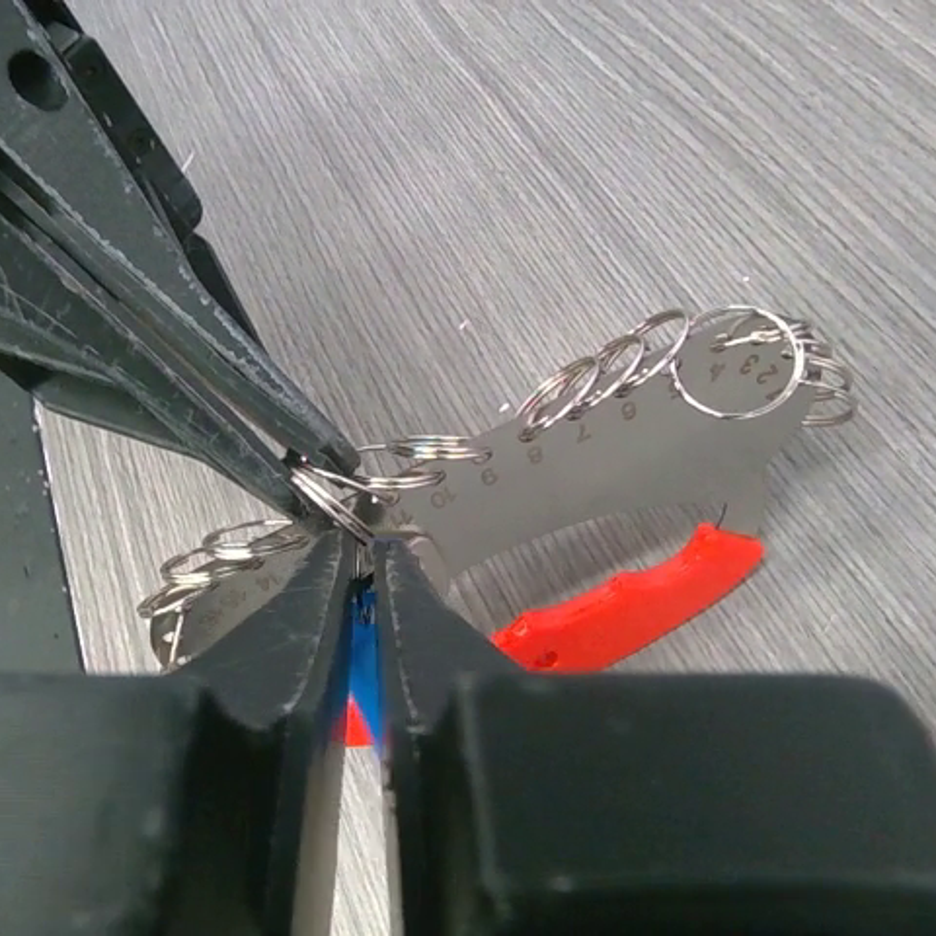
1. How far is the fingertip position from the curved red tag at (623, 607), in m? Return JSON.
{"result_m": 0.070}
